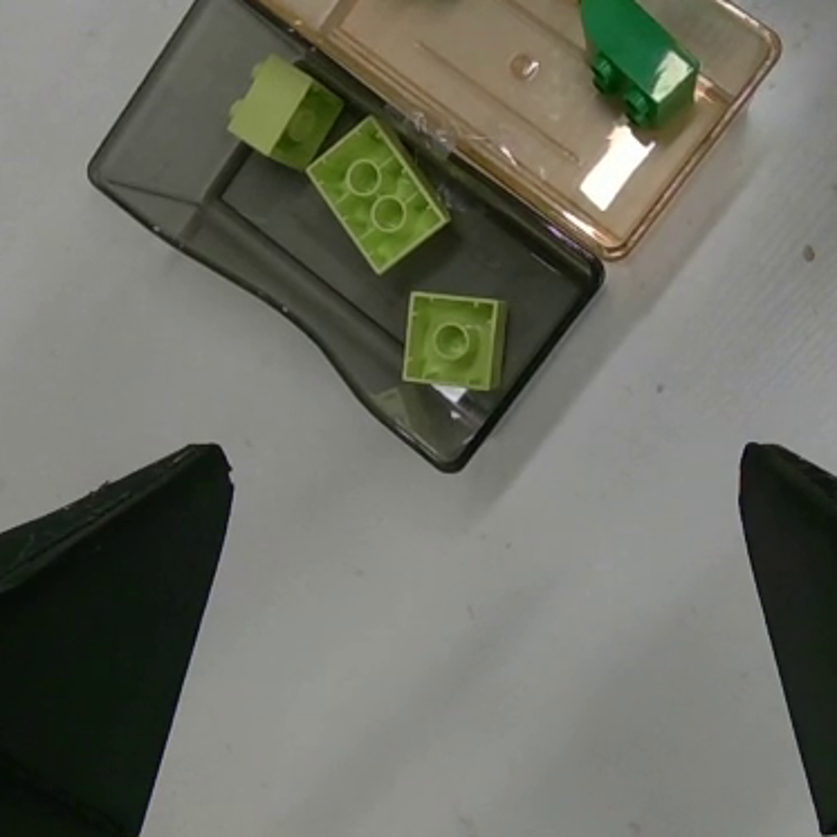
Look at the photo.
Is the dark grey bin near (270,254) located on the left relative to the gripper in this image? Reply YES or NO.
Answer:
YES
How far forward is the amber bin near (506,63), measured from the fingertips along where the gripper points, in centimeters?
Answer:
About 21.0 centimeters
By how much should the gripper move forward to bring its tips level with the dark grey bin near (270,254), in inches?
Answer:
About 6.6 inches
